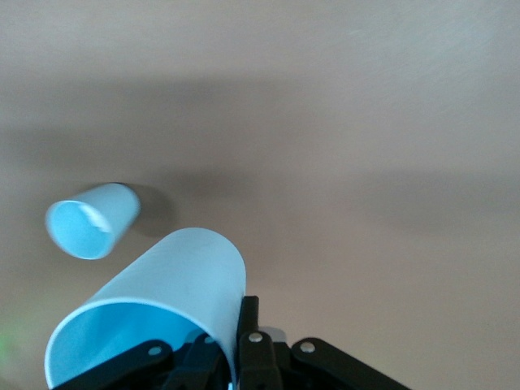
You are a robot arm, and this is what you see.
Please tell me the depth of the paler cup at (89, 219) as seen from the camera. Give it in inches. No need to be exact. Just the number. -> 16
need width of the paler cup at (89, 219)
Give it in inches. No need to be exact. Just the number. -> 3
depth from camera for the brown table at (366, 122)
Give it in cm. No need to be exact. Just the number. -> 34
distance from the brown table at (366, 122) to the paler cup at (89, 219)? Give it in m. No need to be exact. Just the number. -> 0.35
